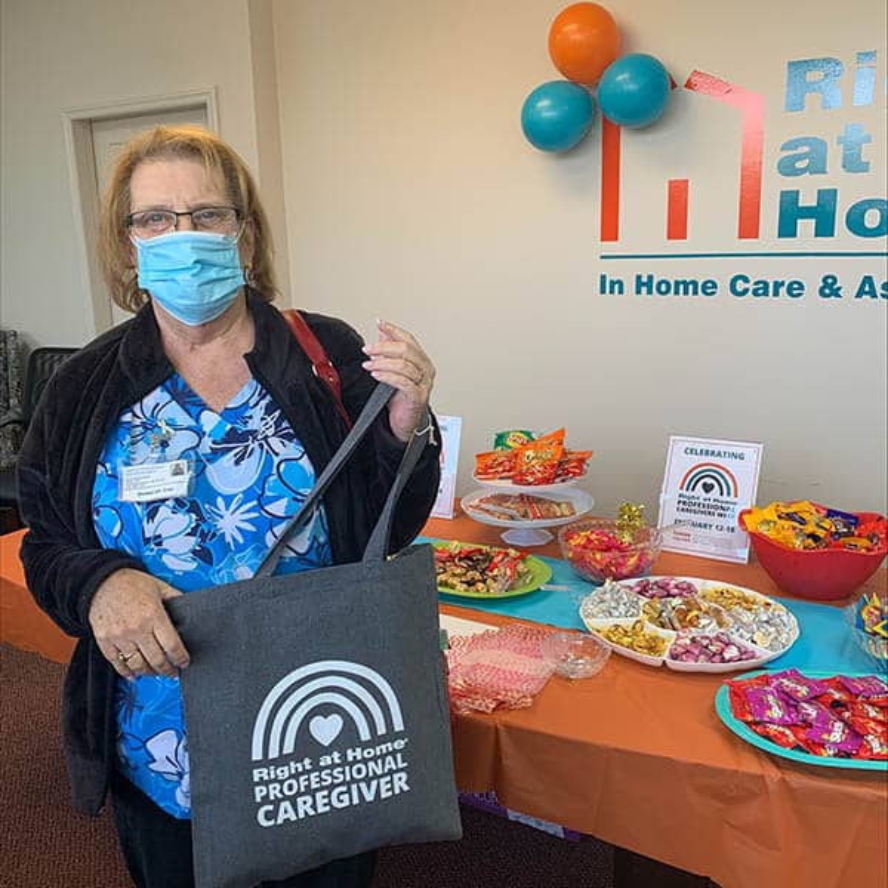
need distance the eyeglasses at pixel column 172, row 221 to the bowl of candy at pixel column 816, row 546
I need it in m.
1.078 m

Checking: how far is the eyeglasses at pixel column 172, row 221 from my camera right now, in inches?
59.6 in

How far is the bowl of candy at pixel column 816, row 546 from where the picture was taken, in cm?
187.0 cm

